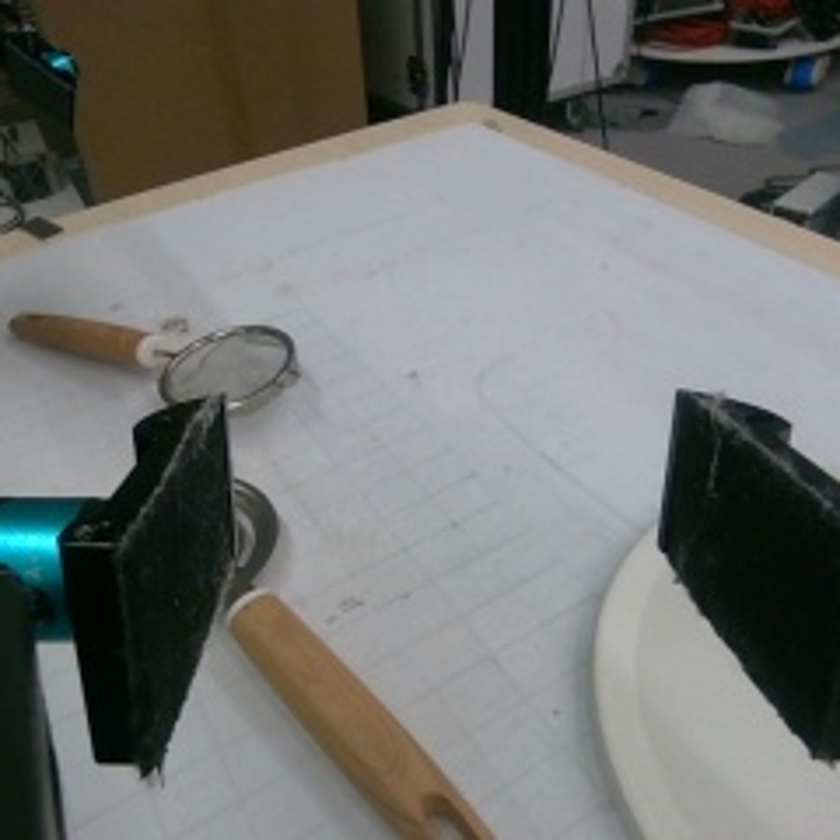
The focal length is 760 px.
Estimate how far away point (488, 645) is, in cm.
26.9
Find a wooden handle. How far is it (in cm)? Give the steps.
Location: (372, 747)
Endpoints: (330, 752), (382, 705)
Apparent size = √((382 - 330)² + (752 - 705)²) = 70 px
Actual size ≈ 2.1 cm
Distance from the camera = focal length · actual size / apparent size = 760 · 2.1 / 70 = 22.8 cm
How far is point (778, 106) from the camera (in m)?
2.387
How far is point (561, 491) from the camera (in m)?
0.323
